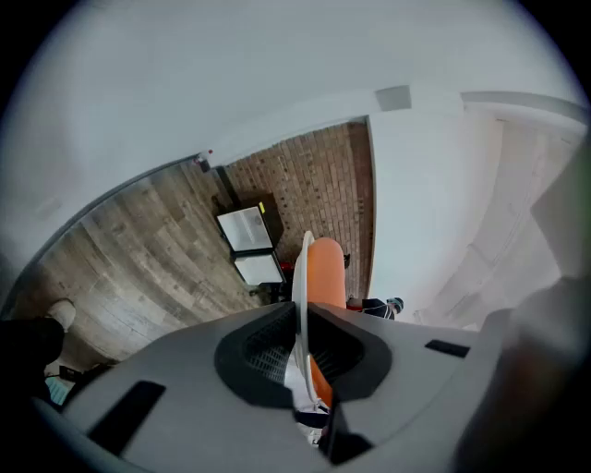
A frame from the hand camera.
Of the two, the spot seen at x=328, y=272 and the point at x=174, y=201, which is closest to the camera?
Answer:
The spot seen at x=328, y=272.
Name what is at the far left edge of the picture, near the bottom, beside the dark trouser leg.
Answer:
a light-coloured shoe
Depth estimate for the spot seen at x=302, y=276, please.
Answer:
Approx. 10.5 centimeters.
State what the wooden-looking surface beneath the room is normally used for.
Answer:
walking on
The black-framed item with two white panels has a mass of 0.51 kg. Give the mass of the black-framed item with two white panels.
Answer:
0.51 kg
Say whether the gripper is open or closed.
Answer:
The gripper looks closed on a thin white and orange object.
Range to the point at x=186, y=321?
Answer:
Approx. 72.1 centimeters.
